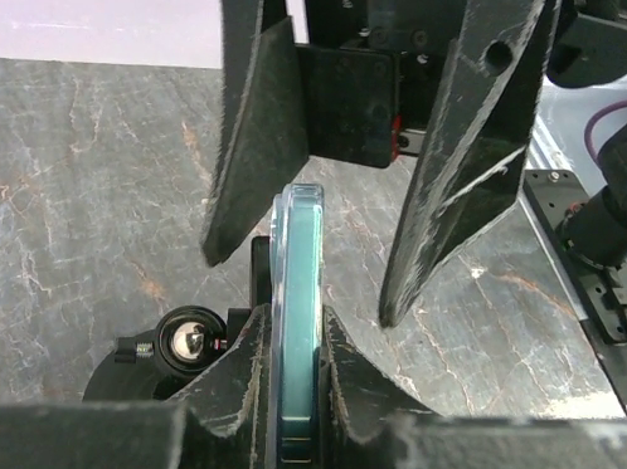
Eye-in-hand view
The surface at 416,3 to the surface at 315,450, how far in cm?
14.3 cm.
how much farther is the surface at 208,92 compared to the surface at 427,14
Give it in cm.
34.8 cm.
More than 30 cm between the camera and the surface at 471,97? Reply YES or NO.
NO.
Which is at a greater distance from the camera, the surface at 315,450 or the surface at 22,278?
The surface at 22,278.
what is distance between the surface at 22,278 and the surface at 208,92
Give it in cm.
26.2 cm.
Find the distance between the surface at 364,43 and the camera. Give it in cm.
19.0 cm.
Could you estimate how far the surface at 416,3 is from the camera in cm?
16.7 cm.
